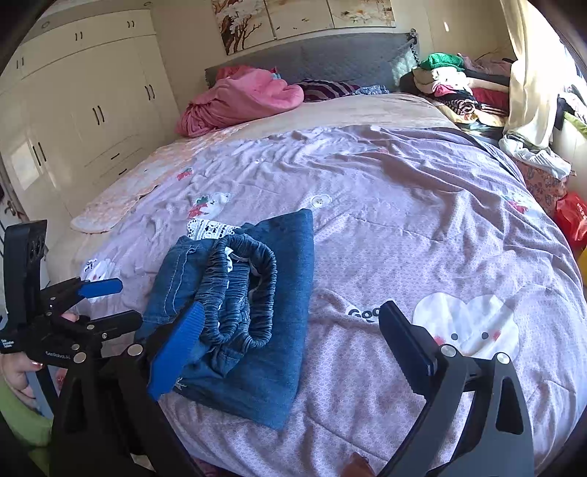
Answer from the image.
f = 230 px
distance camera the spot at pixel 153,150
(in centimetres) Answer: 221.3 cm.
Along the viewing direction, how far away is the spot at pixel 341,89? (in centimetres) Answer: 141.0 cm.
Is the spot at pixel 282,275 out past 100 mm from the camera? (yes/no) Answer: Yes.
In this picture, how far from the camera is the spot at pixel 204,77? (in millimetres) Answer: 2013 mm.
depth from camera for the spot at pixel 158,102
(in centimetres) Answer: 209.1 cm.
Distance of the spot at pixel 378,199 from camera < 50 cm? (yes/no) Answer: Yes.
